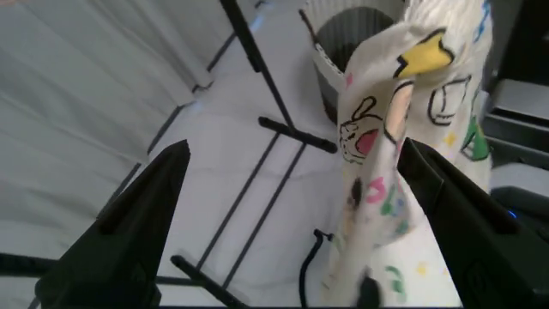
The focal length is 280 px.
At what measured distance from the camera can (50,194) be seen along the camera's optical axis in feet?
3.94

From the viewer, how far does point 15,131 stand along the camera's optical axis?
1.02 meters

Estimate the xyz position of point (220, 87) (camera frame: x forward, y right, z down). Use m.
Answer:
(1.564, -0.294, -0.392)

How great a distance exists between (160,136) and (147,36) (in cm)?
51.3

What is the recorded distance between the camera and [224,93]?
60.36 inches

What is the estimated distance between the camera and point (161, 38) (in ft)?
4.21

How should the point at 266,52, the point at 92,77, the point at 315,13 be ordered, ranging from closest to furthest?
1. the point at 315,13
2. the point at 92,77
3. the point at 266,52

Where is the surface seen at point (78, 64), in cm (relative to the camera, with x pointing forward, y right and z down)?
(112.1, -79.0, -37.6)

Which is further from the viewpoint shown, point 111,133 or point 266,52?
point 266,52

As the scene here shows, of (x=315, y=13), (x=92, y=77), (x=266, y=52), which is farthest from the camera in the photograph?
(x=266, y=52)

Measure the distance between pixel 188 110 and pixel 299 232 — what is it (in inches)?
36.50

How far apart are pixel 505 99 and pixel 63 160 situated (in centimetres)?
148.0

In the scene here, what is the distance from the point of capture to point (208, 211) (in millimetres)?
1244

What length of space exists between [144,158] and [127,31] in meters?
0.60

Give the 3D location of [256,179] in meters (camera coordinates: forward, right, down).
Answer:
(1.238, -0.069, 0.102)

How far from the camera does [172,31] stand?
49.62 inches

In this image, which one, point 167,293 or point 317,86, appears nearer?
point 167,293

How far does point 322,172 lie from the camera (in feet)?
3.82

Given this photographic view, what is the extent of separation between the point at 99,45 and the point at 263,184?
90.9 cm

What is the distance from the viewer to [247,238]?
1.14 m

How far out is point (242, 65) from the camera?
158.8 centimetres

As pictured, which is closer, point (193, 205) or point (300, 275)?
point (300, 275)

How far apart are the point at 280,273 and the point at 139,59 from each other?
1.14m
